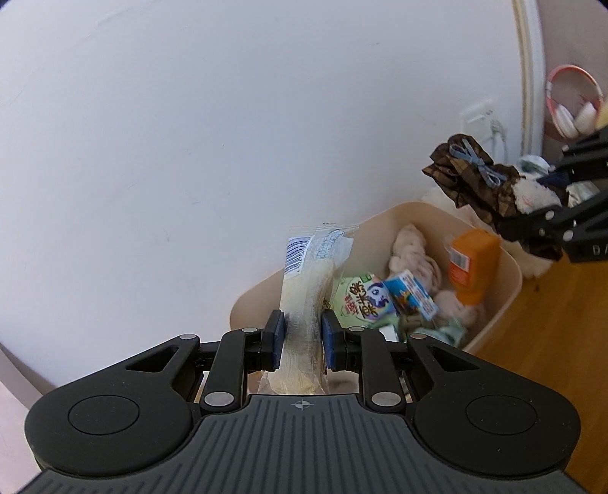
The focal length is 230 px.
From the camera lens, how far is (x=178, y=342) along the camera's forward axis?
8.3cm

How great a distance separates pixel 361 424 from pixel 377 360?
29mm

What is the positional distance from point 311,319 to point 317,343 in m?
0.015

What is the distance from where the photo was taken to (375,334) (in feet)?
0.294

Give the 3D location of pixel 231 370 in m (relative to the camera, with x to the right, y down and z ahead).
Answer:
(-0.024, 0.039, 0.068)

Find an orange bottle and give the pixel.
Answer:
[471,266]

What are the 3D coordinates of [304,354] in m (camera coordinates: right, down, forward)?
(0.001, 0.058, 0.125)

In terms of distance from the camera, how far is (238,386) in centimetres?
6.1

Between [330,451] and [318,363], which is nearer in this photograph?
[330,451]

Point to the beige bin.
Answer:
(505, 289)

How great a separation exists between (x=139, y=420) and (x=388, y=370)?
7.8 cm

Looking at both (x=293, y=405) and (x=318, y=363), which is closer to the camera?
(x=293, y=405)

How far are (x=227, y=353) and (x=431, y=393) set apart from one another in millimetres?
71

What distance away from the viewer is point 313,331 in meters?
0.126

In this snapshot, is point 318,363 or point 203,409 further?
point 318,363

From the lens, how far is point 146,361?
0.068 m

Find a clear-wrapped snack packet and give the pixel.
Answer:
[304, 296]

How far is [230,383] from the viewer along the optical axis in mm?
62

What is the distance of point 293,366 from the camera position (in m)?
0.124

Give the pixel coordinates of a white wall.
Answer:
(190, 133)

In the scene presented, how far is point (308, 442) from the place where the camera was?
42 mm
